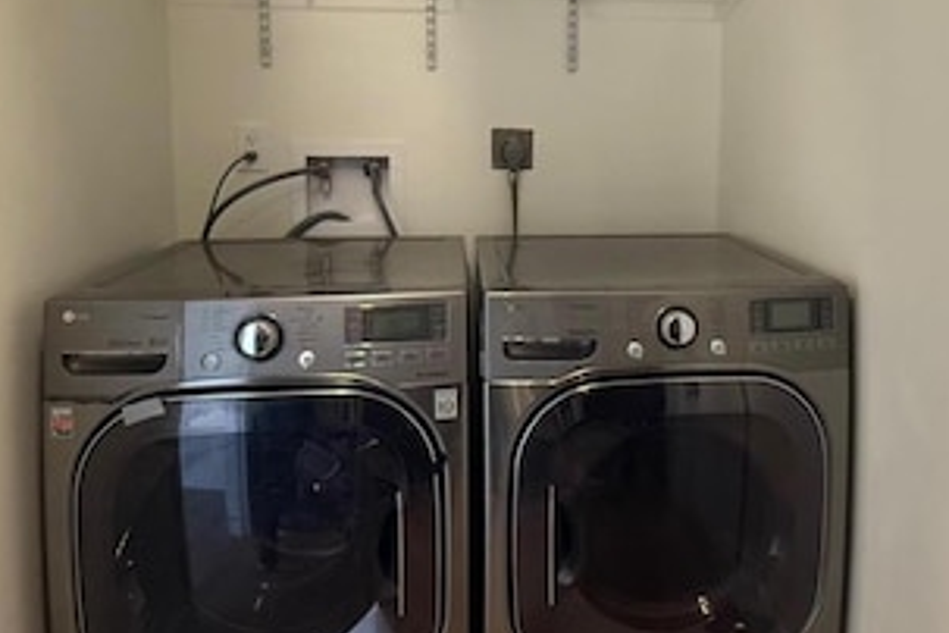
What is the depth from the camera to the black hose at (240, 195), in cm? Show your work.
Opposite edges: (198, 238), (311, 168)
Real span parallel to the image plane ≈ 32.5 cm
Span in pixels = √((311 - 198)² + (238 - 168)²) = 133 px
Focal length ≈ 800 px
Distance from the camera = focal length × real span / span in pixels = 800 × 32.5 / 133 = 195.5 cm
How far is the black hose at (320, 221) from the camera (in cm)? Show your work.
Opposite edges: (286, 236), (348, 214)
Real span parallel to the image plane ≈ 16.7 cm
Span in pixels = √((348 - 286)² + (236 - 214)²) = 66 px
Distance from the camera = focal length × real span / span in pixels = 800 × 16.7 / 66 = 202.4 cm
